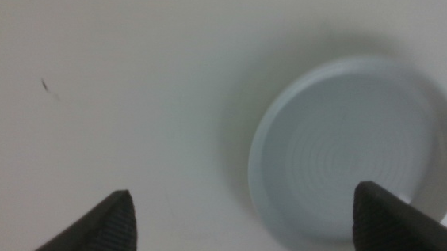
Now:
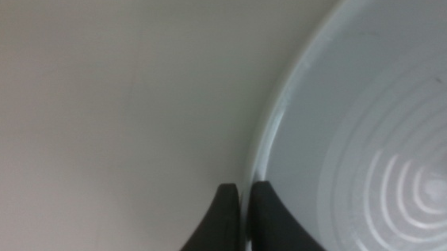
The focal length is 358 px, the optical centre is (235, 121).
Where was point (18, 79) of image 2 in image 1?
[195, 104]
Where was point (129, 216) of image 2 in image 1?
[223, 164]
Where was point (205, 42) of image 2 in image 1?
[261, 97]
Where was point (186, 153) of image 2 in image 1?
[248, 140]
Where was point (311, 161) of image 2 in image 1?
[299, 148]
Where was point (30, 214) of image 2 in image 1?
[187, 156]
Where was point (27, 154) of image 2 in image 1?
[191, 132]
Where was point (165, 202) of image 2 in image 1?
[237, 160]
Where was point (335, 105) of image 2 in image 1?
[310, 126]
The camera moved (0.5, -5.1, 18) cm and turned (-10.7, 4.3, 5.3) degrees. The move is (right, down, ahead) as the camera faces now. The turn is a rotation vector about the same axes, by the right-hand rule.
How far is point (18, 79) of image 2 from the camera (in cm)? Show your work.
In image 1: (195, 104)
Lens distortion: small
Without the rotation = (195, 104) rotated by (10.7, -4.3, -5.3) degrees = (161, 40)
Disparity in x = 161 - 18 = 143 px
Pixels from centre = 161 - 235 = -74 px
Depth = (focal length * move right - pixels from centre * move ahead) / disparity = (358 * 0.5 - (-74) * 18) / 143 = (179 - (-1332)) / 143 = 1511 / 143 = 10.6 cm
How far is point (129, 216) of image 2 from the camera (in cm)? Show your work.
In image 1: (223, 164)
Lens distortion: small
Without the rotation = (223, 164) rotated by (10.7, -4.3, -5.3) degrees = (197, 99)
Disparity in y = 99 - 216 = -117 px
Pixels from centre = 99 - 121 = -22 px
Depth = (focal length * move down - pixels from centre * move ahead) / disparity = (358 * (-5.1) - (-22) * 18) / (-117) = (-1825.8 - (-396)) / (-117) = -1429.8 / (-117) = 12.2 cm
